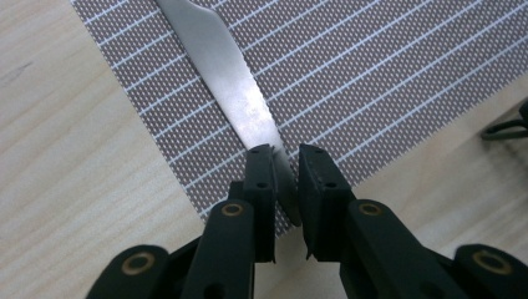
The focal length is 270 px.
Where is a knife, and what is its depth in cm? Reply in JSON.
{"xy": [198, 26], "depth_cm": 10.3}
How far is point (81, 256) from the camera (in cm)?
11.0
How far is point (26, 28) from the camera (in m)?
0.12
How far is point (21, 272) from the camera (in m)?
0.11
